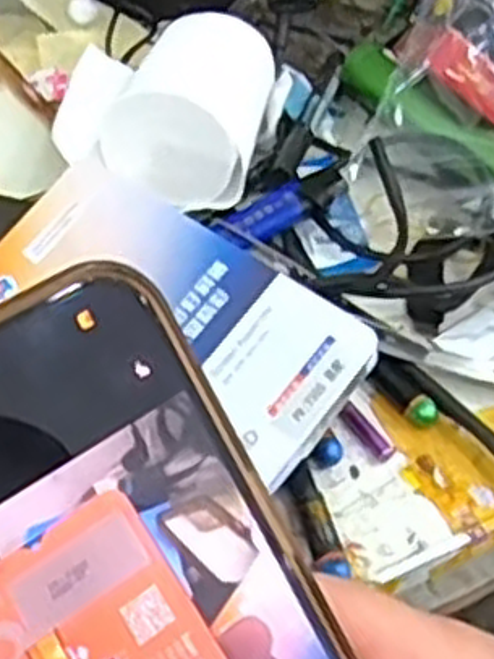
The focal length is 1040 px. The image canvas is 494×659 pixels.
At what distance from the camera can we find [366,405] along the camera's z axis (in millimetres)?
513

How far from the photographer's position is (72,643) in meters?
0.174

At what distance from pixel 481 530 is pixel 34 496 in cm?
33.6

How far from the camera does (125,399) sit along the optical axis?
7.21 inches

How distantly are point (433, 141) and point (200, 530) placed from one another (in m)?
0.450

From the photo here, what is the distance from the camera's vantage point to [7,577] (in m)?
0.170

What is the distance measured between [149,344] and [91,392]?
14 mm

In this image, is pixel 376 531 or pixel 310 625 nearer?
pixel 310 625

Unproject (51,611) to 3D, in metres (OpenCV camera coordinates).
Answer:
(-0.032, 0.046, 0.173)

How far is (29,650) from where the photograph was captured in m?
0.171

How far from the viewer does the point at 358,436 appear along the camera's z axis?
1.647 ft

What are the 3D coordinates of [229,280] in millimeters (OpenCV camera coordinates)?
(-9, -23, 490)

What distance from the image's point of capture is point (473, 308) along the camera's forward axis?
0.575 m

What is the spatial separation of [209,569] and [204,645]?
13 mm

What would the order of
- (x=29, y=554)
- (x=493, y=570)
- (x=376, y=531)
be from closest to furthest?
(x=29, y=554) → (x=376, y=531) → (x=493, y=570)

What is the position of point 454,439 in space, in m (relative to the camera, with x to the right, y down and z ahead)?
(0.096, 0.051, 0.503)

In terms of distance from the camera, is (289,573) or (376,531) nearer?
(289,573)

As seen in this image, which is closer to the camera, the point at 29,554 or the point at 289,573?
the point at 29,554

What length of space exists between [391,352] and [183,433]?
0.349 meters

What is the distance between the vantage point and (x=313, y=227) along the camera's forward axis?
0.592 meters

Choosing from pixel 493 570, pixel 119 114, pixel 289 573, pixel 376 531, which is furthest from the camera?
pixel 493 570

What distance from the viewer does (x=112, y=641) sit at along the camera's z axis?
17.7 centimetres

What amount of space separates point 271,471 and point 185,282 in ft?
0.323
